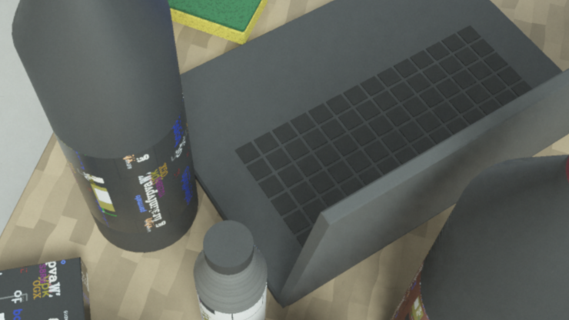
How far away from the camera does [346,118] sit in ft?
2.070

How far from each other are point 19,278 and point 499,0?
1.709ft

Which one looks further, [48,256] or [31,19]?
[48,256]

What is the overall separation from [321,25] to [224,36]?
93 mm

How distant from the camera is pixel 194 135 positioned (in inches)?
24.29

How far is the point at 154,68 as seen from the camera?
15.39 inches

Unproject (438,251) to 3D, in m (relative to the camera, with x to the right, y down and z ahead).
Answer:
(0.079, 0.047, 0.368)

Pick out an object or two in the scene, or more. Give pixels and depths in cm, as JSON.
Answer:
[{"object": "bottle", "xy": [231, 285], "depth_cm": 43.5}, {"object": "laptop", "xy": [371, 116], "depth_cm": 63.3}, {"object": "sponge", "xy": [214, 1], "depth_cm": 67.6}]

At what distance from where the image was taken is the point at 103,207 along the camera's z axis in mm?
508

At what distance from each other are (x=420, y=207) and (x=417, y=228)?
102 millimetres

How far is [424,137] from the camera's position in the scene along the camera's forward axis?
625mm

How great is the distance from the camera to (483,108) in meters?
0.642

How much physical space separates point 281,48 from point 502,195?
38.2cm

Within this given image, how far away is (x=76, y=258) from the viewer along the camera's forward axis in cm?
54.1

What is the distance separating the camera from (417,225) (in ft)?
1.939

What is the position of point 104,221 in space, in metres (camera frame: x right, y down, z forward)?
(-0.136, 0.047, 0.535)

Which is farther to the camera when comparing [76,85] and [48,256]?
[48,256]
